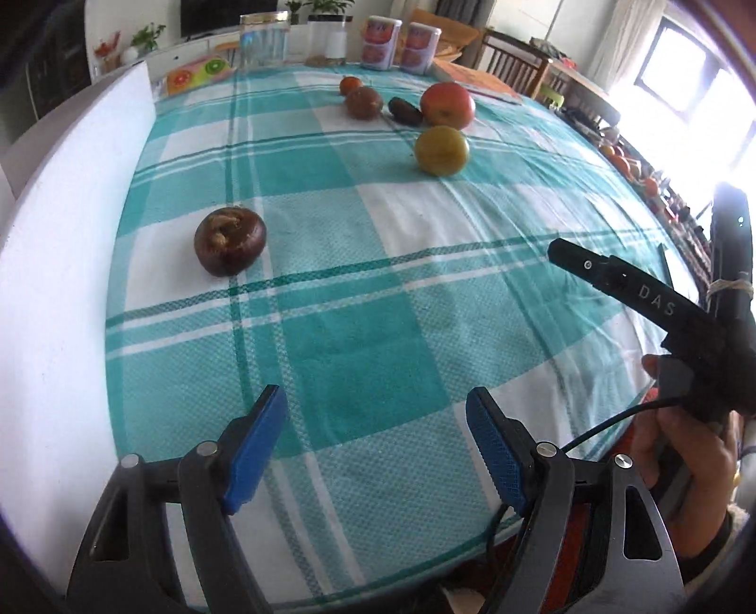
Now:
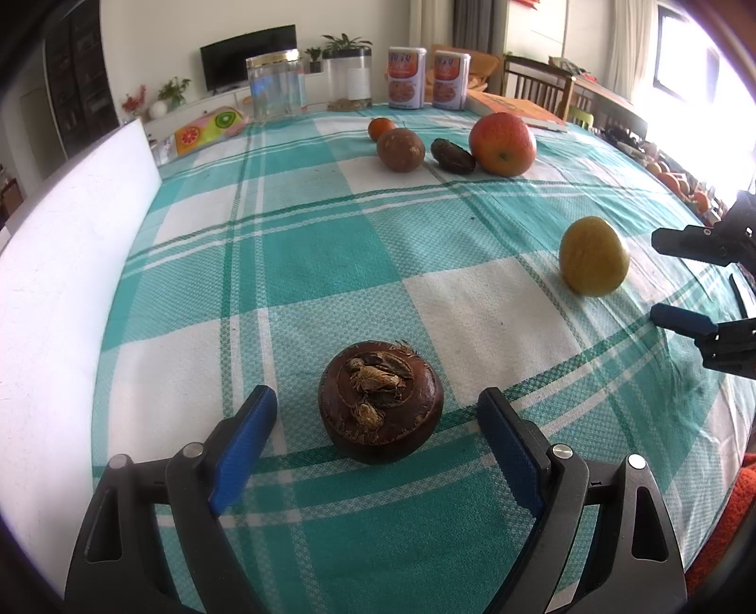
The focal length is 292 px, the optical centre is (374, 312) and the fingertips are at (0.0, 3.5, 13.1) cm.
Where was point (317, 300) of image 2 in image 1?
[296, 193]
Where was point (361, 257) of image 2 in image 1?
[327, 170]
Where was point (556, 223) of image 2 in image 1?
[481, 166]
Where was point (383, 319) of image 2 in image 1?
[340, 205]
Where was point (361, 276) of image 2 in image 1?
[326, 181]
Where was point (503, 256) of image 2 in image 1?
[430, 180]
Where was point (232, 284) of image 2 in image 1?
[233, 184]
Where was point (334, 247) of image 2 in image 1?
[308, 163]
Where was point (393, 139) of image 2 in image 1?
[359, 94]
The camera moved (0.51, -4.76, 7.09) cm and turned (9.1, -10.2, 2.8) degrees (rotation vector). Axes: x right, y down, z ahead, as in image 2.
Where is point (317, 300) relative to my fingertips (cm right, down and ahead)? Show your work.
Match in image 1: (296, 193)
Lens distortion: too large to triangulate
Estimated depth ≈ 15.0 cm
Right of the camera = (x - centre x) × depth / focal length = (317 - 374) × 15.0 / 292 = -2.9 cm
Down from the camera = (y - centre y) × depth / focal length = (300 - 312) × 15.0 / 292 = -0.6 cm
From the fingertips = (right, down, depth) - fingertips = (-2.9, -0.6, 15.0) - (0.0, 3.5, 13.1) = (-2.9, -4.1, 1.9) cm
If I closed now, would that point be between the fingertips? no
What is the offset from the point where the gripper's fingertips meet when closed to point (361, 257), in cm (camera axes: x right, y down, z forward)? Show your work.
Match in image 1: (327, 170)
Lens distortion: too large to triangulate
Estimated depth ≈ 17.0 cm
Right of the camera = (x - centre x) × depth / focal length = (361 - 374) × 17.0 / 292 = -0.8 cm
Down from the camera = (y - centre y) × depth / focal length = (257 - 312) × 17.0 / 292 = -3.2 cm
From the fingertips = (right, down, depth) - fingertips = (-0.8, -3.2, 17.0) - (0.0, 3.5, 13.1) = (-0.8, -6.7, 3.9) cm
If I closed now, would that point be between the fingertips? no
